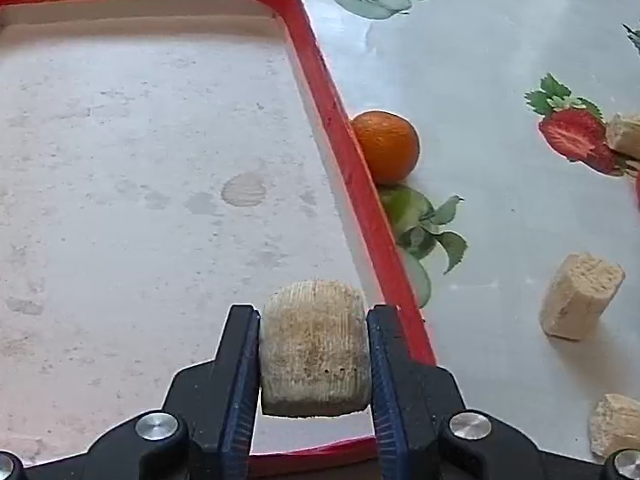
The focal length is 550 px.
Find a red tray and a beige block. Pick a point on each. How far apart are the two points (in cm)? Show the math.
Red tray: pixel (330, 93), depth ≈ 26.9 cm
Beige block: pixel (315, 347), depth ≈ 10.7 cm
Difference across the image ≈ 7.7 cm
Depth difference = 26.9 - 10.7 = 16.2 cm
Distance = sqrt(difference across the image^2 + depth difference^2) = sqrt(7.7^2 + 16.2^2) = 17.9 cm
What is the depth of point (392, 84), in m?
0.33
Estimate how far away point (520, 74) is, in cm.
35.2
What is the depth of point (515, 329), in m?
0.21
